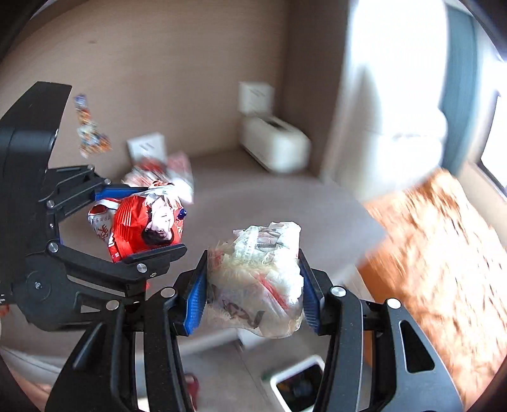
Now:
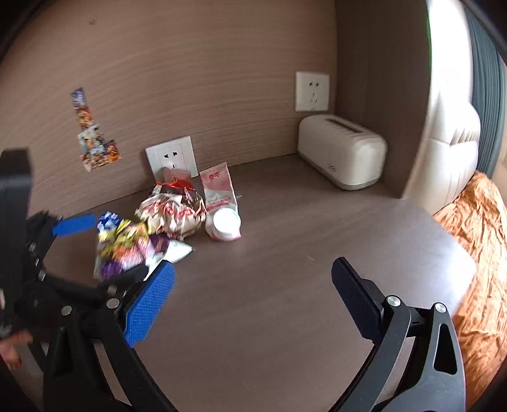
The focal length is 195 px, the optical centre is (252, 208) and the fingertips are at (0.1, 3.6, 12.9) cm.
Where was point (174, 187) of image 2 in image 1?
[148, 169]
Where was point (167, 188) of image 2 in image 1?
[143, 169]
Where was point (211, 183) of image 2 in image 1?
[175, 167]
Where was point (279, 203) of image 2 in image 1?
[220, 181]
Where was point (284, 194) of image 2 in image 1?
[225, 175]
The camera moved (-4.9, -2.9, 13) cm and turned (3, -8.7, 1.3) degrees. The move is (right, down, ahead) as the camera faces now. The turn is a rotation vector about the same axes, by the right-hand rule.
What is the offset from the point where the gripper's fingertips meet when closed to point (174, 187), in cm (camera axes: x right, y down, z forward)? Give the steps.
Same point in image 1: (148, 169)
Lens distortion: too large to triangulate
Depth ≈ 27.4 cm
Right of the camera ≈ -11.6 cm
Down from the camera ≈ -3.1 cm
From the fingertips = (right, down, depth) - fingertips = (-11.6, -3.1, 27.4) - (0.1, 3.6, 12.9) = (-11.7, -6.7, 14.5) cm
Would the fingertips close on that exact spot? no
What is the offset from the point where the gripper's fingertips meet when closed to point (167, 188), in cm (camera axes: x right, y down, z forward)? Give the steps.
Same point in image 1: (143, 169)
Lens distortion: too large to triangulate
Depth ≈ 26.4 cm
Right of the camera ≈ -12.4 cm
Down from the camera ≈ -2.9 cm
From the fingertips = (right, down, depth) - fingertips = (-12.4, -2.9, 26.4) - (0.1, 3.6, 12.9) = (-12.5, -6.5, 13.5) cm
Would the fingertips close on that exact spot? no
